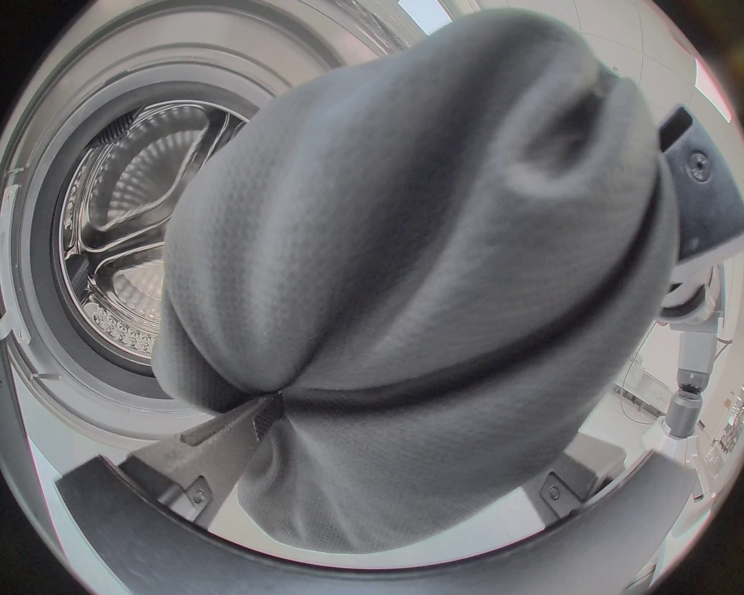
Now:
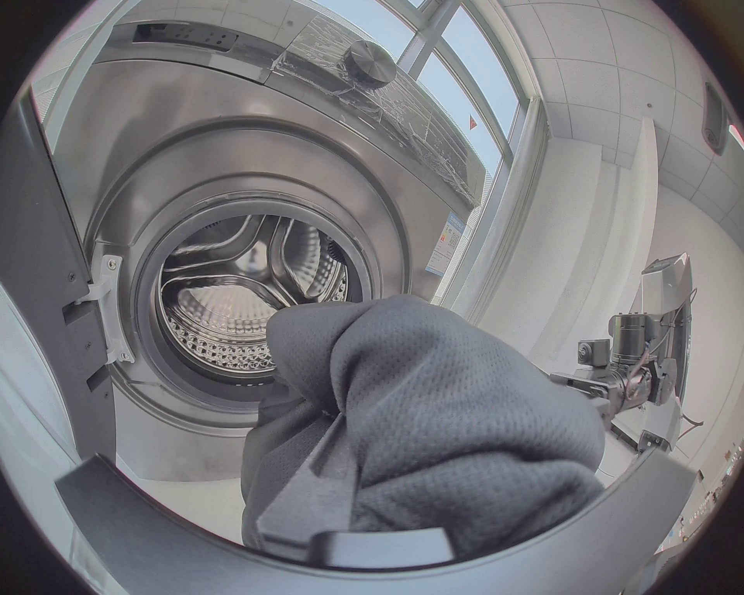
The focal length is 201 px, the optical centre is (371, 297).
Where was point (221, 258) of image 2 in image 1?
[154, 224]
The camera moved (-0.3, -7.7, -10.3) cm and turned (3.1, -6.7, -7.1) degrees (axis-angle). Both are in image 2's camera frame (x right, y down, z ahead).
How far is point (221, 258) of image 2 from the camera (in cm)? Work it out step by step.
Match in image 1: (154, 224)
Lens distortion: too large to triangulate
Depth ≈ 39.7 cm
